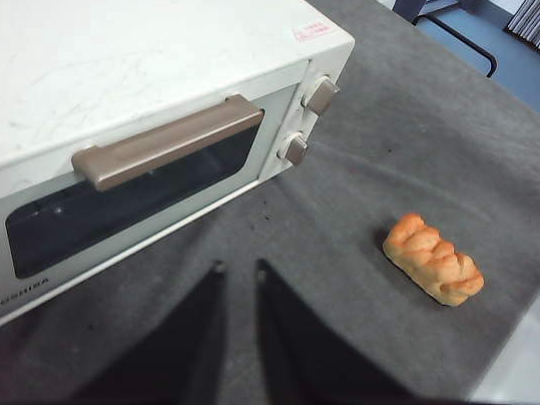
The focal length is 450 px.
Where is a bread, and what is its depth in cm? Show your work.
Pixel: (434, 258)
Opposite edges: (415, 283), (450, 242)
Size in pixels = sqrt((450 - 415)^2 + (283 - 242)^2) = 54 px
Actual size ≈ 5.8 cm
Distance = focal length * actual size / size in pixels = 450 * 5.8 / 54 = 48.3 cm
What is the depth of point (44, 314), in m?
0.388
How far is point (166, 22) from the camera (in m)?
0.355
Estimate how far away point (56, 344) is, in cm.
37.4
